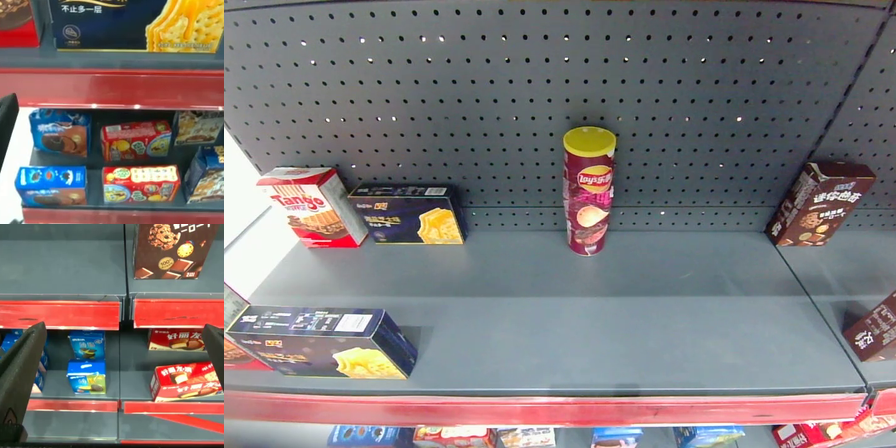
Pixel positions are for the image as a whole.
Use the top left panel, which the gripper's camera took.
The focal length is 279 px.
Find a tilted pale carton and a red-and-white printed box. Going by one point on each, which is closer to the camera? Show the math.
Tilted pale carton: at (201, 127), depth: about 57.2 cm
Red-and-white printed box: at (140, 184), depth: about 49.2 cm
Comparison: 49.2 < 57.2
Closer to the camera: red-and-white printed box
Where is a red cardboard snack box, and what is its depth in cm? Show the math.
Location: (136, 139)
Opposite edges: (101, 143), (170, 138)
Span in pixels = sqrt((170 - 101)^2 + (143 - 138)^2) = 69 px
True span: about 13.8 cm
Depth = focal length * true span / span in pixels = 279 * 13.8 / 69 = 55.8 cm
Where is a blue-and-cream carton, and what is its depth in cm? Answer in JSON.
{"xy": [218, 175], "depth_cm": 46.1}
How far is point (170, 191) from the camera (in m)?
0.512
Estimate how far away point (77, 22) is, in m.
0.232
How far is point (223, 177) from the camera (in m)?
0.467
